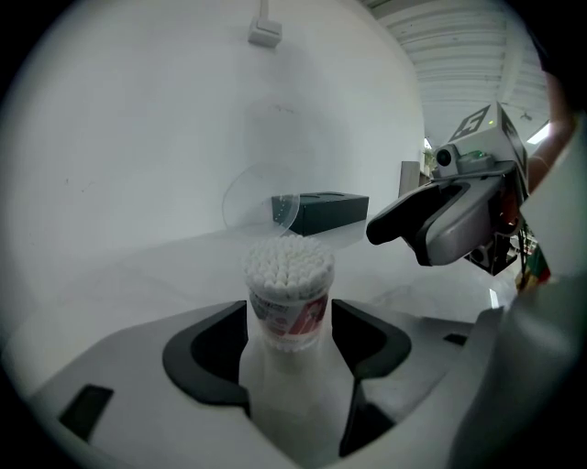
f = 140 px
Q: how far is the cotton swab container at [286, 293] from the point at [348, 283] in real life
Answer in inches. Roughly is fine.
A: Measured in 3D, the distance from the point at [348, 283] to the cotton swab container at [286, 293] is 5 inches.
Q: Compute the depth of the cotton swab container at [286, 293] in camera coordinates. Answer in inches. Roughly is fine.
A: The picture puts the cotton swab container at [286, 293] at a depth of 2 inches.
Q: For this image, determine the depth of the point at [328, 179]. Answer in inches. Roughly is fine.
A: The z-distance from the camera to the point at [328, 179] is 18 inches.
Q: Say the depth of the point at [303, 174]. Answer in inches. Roughly is fine.
A: The distance between the lens and the point at [303, 174] is 16 inches.
Q: From this vantage point, how far off is the point at [315, 229]? Answer in inches. Roughly is fine.
A: The camera is separated from the point at [315, 229] by 11 inches.
Q: Checking: how far is the point at [183, 176] from my camera right now? Answer in inches. Roughly is fine.
A: The distance between the lens and the point at [183, 176] is 9 inches.
Q: Is the point at [348, 283] farther from the camera than the point at [360, 261], or is it the other way around?
A: In this photo, of the point at [348, 283] and the point at [360, 261], the more distant one is the point at [360, 261].
Q: Could you estimate how far the point at [373, 135] is from the camera? Answer in inches. Roughly is fine.
A: The point at [373, 135] sits 20 inches from the camera.
